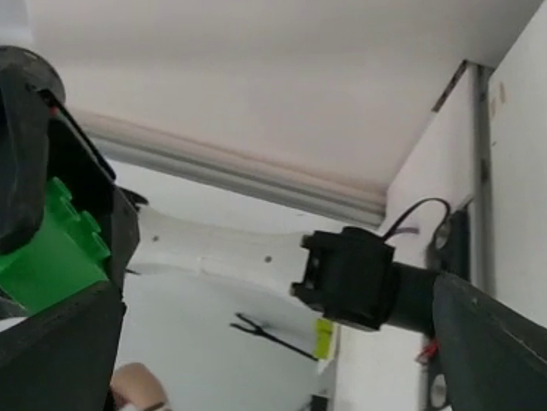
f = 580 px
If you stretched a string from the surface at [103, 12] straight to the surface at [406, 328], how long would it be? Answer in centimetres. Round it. about 53 centimetres
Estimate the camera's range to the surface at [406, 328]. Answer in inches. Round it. about 21 inches
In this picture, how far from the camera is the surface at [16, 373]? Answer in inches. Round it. about 4 inches
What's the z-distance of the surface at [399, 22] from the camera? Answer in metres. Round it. about 0.68 metres
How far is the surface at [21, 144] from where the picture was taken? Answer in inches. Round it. about 7 inches
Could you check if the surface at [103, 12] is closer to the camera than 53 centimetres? no
